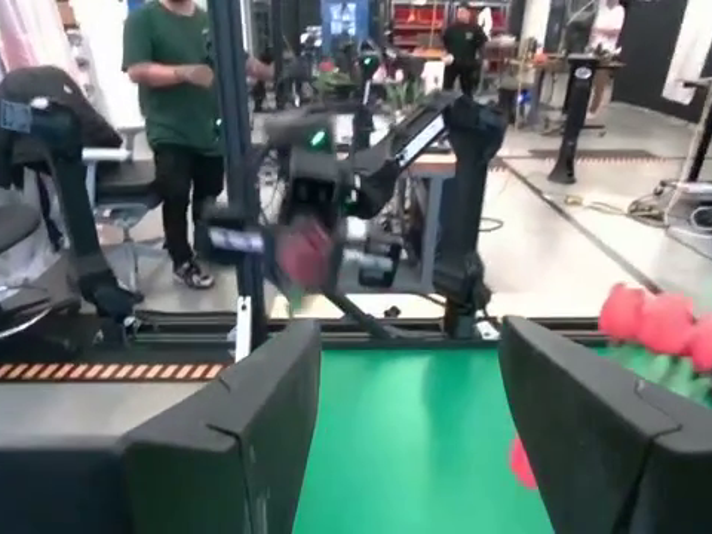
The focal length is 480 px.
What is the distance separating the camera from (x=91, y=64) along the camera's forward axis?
10.662 feet

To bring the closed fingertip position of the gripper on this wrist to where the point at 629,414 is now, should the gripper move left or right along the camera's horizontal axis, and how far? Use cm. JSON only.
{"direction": "right", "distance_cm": 2.5}

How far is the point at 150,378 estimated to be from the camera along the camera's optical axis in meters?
2.05

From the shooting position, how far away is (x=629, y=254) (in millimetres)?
3075

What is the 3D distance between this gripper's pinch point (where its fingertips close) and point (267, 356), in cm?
3.7

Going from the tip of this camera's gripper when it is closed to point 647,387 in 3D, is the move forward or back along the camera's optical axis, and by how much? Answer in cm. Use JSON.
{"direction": "back", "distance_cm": 3.8}

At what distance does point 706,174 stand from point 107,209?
4.49m

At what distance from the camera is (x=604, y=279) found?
2778 millimetres

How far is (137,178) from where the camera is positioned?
96.79 inches

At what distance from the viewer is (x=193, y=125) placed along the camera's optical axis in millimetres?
2304

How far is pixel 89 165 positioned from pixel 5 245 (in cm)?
53.7

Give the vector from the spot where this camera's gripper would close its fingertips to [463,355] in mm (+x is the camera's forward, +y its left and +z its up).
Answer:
(732, -178, -137)

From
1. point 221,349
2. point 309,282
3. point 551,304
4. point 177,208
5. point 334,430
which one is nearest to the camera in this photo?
point 309,282

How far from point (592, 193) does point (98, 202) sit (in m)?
3.67

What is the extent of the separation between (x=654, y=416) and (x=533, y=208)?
158.24 inches

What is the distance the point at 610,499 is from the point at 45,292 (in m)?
2.91

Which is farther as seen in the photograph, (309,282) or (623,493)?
(309,282)

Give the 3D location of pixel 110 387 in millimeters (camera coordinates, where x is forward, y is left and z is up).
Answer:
(1987, 1019, -502)

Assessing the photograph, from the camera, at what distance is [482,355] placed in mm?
842

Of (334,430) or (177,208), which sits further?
(177,208)

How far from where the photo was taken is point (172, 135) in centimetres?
233.0

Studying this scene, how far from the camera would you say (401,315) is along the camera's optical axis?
0.93 metres

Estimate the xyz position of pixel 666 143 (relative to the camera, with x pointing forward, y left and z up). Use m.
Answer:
(5.020, -3.305, 1.317)

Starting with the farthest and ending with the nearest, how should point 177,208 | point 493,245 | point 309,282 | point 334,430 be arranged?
point 493,245 → point 177,208 → point 334,430 → point 309,282

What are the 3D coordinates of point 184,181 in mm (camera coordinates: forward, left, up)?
(2488, 889, 443)

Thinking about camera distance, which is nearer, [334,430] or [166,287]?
[334,430]

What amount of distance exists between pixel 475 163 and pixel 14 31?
2.99 metres
